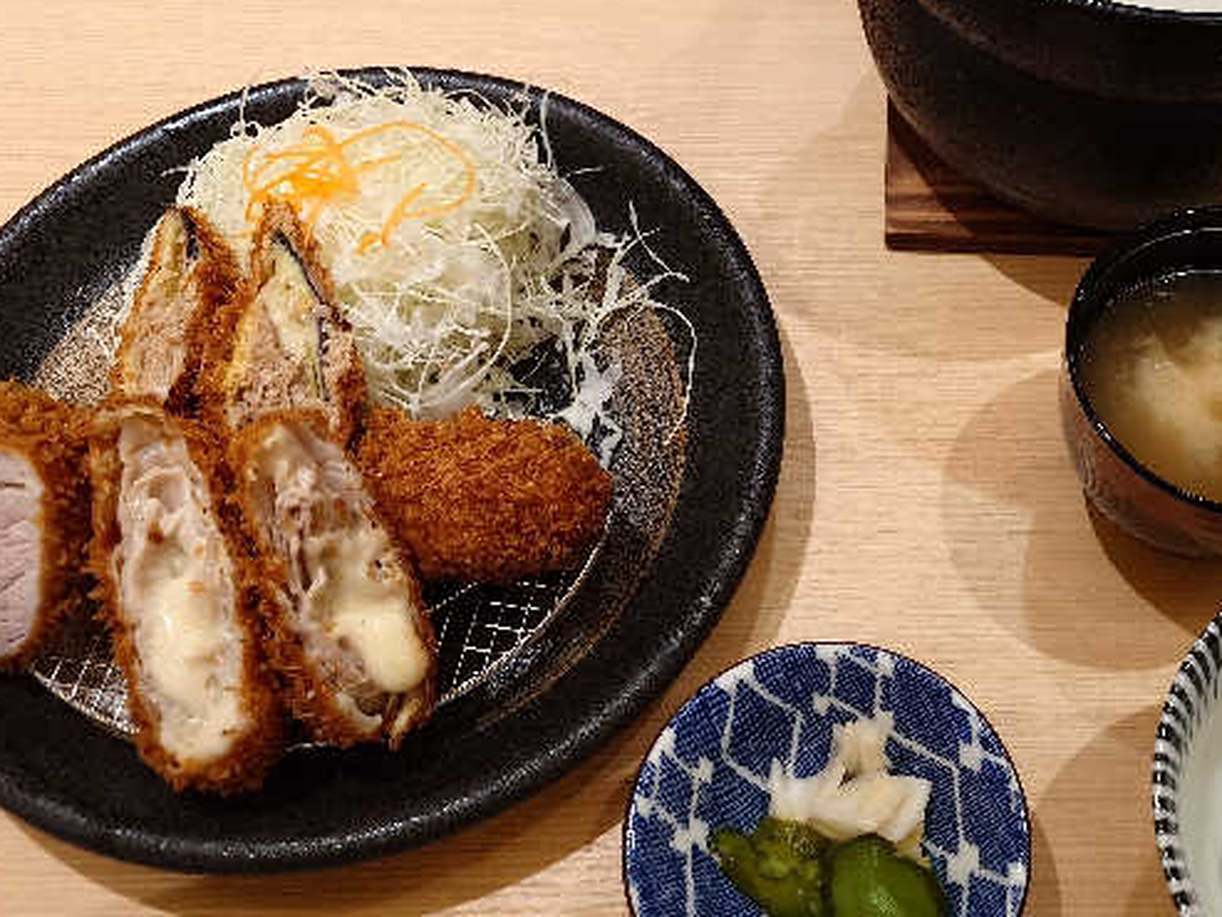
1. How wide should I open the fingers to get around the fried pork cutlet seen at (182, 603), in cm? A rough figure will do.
4 cm
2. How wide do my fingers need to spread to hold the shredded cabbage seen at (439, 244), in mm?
96 mm
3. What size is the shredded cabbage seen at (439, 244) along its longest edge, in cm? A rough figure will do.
16 cm
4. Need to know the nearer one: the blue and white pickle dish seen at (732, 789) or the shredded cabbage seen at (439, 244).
the blue and white pickle dish
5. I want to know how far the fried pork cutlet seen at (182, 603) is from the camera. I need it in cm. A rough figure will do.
49 cm
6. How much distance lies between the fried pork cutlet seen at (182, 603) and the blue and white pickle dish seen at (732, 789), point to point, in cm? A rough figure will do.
15 cm
